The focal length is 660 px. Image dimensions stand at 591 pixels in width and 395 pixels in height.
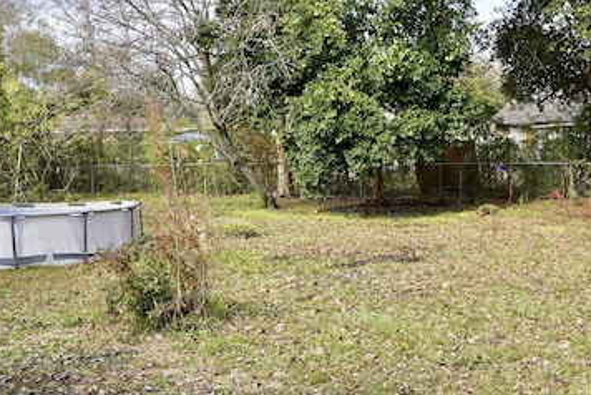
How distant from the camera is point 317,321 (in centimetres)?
697

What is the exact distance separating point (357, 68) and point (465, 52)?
9.06 ft

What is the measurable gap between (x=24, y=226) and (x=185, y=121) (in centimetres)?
1014

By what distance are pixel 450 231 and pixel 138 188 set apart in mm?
13755

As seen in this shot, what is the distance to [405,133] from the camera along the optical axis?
15551 mm

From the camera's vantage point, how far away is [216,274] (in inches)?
377

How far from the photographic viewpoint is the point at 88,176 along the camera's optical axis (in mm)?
24270

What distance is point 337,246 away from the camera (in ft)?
39.5

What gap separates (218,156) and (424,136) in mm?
8127

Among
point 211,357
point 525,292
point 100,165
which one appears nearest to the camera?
point 211,357

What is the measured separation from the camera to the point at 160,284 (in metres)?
6.87

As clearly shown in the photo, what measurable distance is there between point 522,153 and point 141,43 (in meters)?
11.0

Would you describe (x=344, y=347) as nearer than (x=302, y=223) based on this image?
Yes

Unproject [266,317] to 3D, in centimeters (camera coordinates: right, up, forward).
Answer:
(-30, -130, 717)

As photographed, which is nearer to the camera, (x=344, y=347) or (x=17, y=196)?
(x=344, y=347)

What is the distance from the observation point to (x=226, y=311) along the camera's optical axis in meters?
7.38

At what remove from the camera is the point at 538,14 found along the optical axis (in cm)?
1788

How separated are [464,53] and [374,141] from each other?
10.5 feet

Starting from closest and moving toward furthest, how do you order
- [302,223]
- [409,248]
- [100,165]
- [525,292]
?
1. [525,292]
2. [409,248]
3. [302,223]
4. [100,165]

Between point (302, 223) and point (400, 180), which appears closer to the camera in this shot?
point (302, 223)

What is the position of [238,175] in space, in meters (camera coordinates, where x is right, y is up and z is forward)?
(-1.83, 0.73, 22.39)

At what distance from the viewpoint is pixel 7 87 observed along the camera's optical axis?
19.6m

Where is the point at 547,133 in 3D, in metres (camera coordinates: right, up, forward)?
(7.53, 1.93, 19.08)
